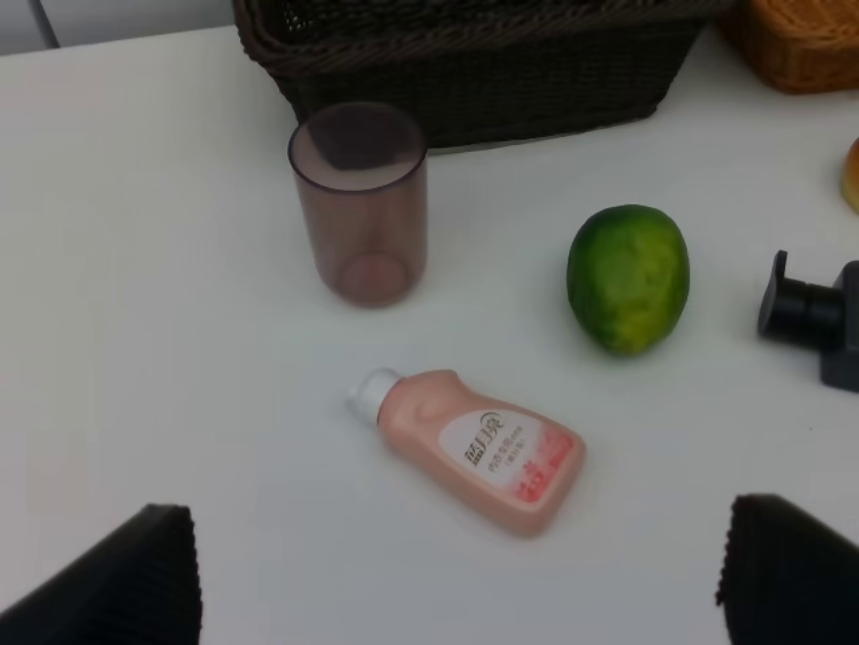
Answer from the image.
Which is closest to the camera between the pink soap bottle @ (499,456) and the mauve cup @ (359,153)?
the pink soap bottle
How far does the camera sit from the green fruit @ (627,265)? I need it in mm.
The camera is 409 mm from the green fruit @ (627,265).
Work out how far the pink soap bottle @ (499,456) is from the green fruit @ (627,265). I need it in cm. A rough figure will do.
12 cm
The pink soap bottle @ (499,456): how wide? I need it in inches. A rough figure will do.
My estimate is 2 in.
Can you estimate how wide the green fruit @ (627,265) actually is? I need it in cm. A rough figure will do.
Approximately 6 cm.
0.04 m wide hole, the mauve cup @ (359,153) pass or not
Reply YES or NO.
NO
